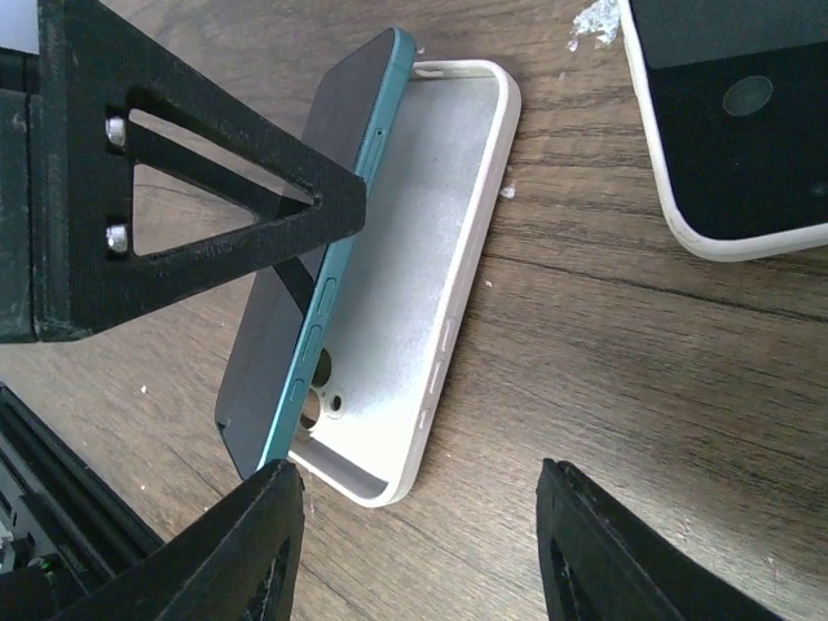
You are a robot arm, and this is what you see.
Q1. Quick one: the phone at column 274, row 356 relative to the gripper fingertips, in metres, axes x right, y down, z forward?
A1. (-0.044, -0.020, 0.060)

